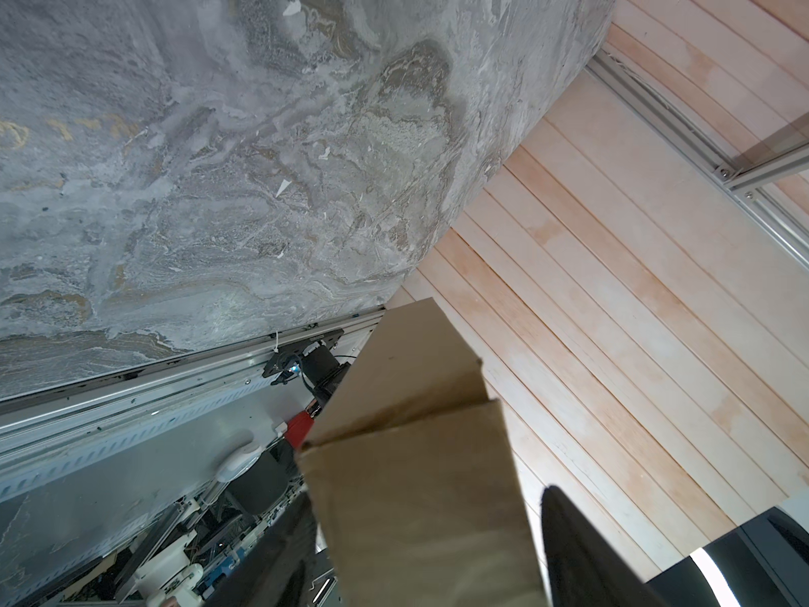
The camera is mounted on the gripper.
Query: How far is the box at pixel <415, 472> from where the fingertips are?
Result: My estimate: 2.0 centimeters.
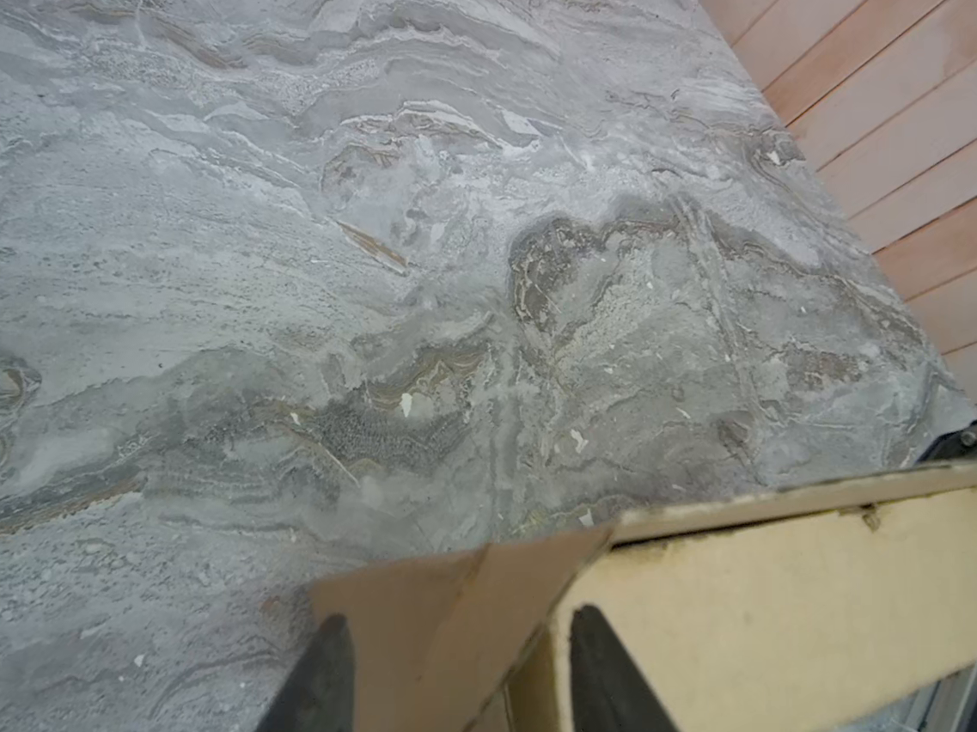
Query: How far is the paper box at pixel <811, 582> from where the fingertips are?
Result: My estimate: 11.1 centimeters.
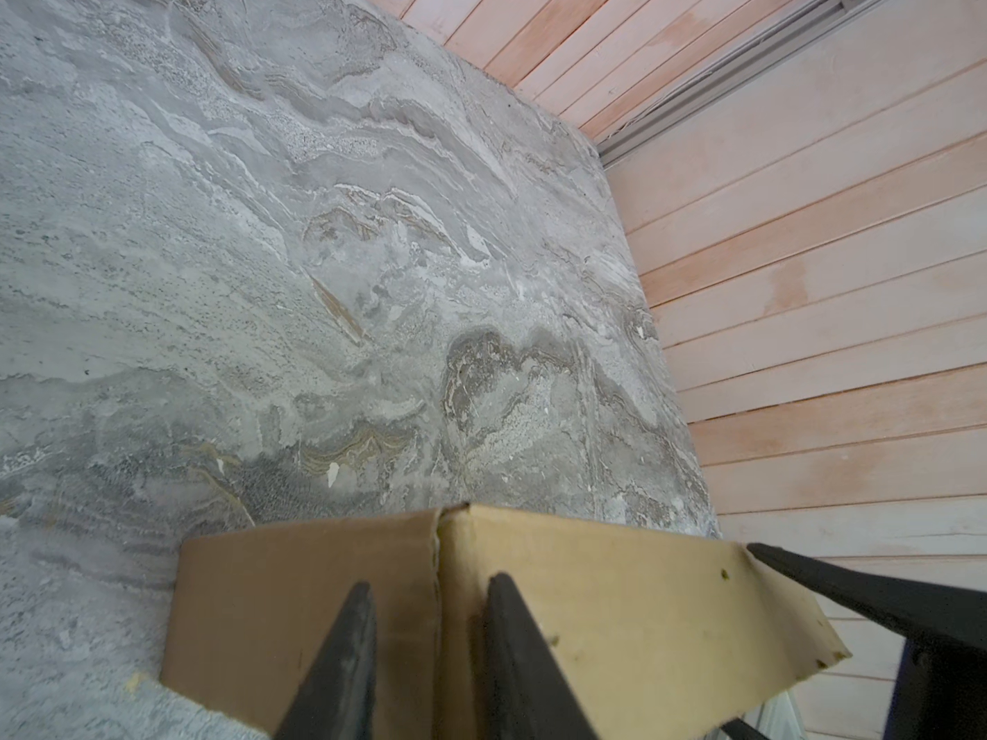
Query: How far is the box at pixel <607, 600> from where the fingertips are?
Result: My estimate: 6.0 centimeters.
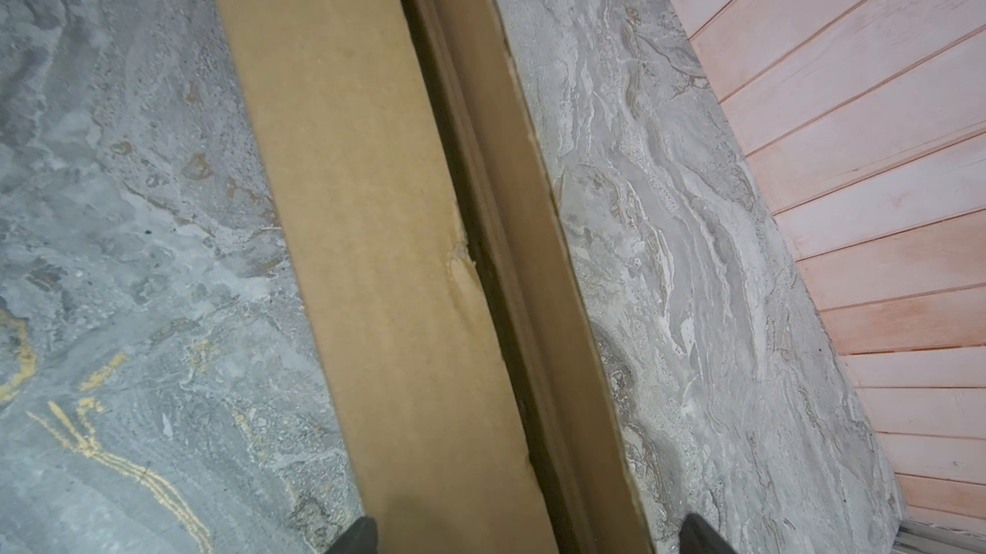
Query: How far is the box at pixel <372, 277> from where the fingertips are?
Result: My estimate: 7.3 centimeters.
